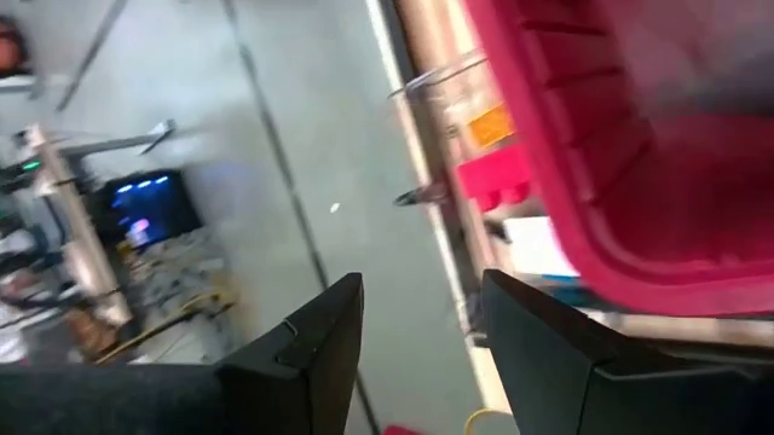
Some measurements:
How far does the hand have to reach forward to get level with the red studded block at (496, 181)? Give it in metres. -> 0.296 metres
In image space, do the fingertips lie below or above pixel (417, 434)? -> above
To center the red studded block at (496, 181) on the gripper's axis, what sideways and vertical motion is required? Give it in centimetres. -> 9.8 centimetres to the right, then 4.4 centimetres down
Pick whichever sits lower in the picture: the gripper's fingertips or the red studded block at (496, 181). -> the gripper's fingertips
